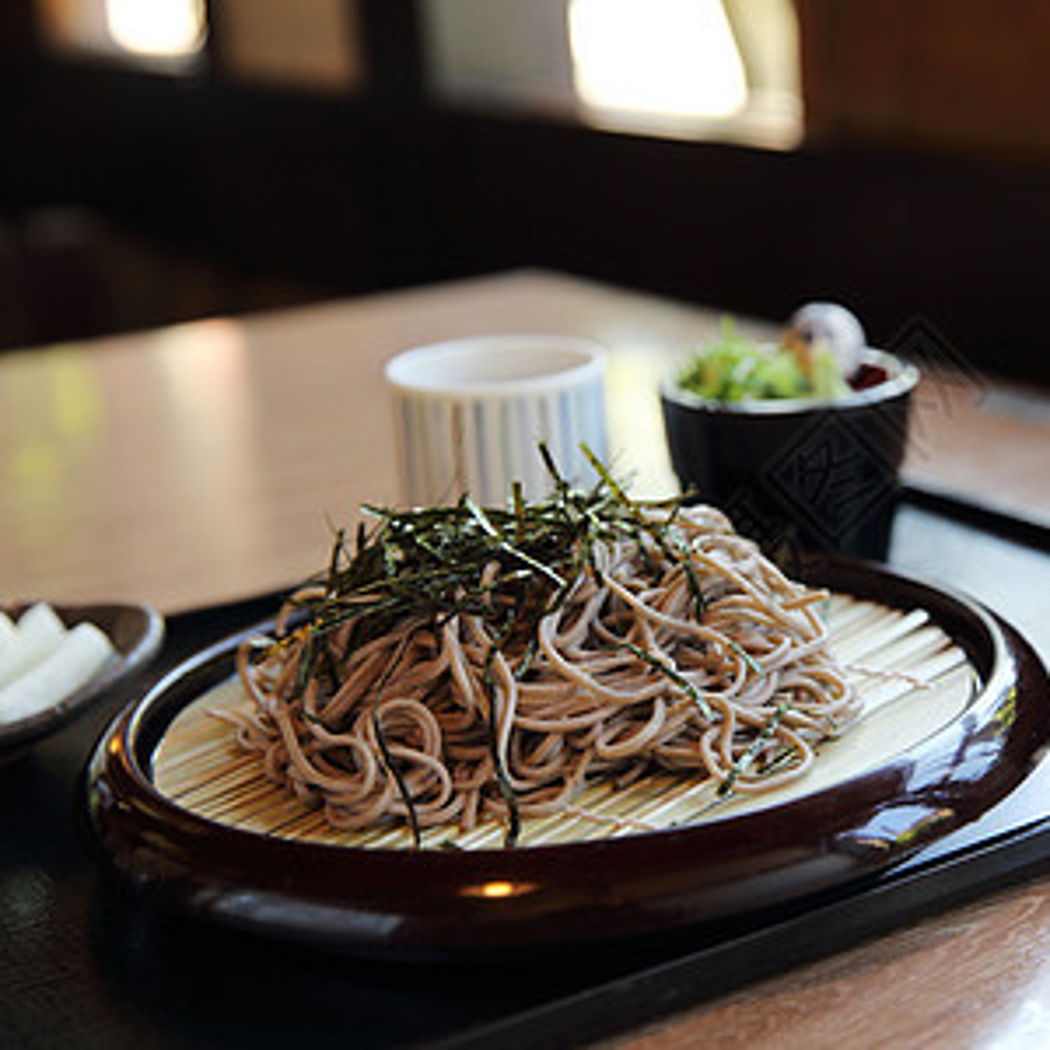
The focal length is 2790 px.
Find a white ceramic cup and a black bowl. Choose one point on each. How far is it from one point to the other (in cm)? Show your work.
White ceramic cup: pixel (495, 418), depth ≈ 92.1 cm
Black bowl: pixel (799, 460), depth ≈ 92.0 cm
Offset across the image ≈ 10.1 cm
Depth offset = 92.1 - 92.0 = 0.1 cm
Straight-line distance = √(offset across the image² + depth offset²) = √(10.1² + 0.1²) = 10.1 cm
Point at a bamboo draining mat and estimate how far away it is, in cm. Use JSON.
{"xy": [862, 638], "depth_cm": 80.2}
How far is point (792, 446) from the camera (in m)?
0.92
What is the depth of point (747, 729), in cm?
73.0
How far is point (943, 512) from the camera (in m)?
1.02
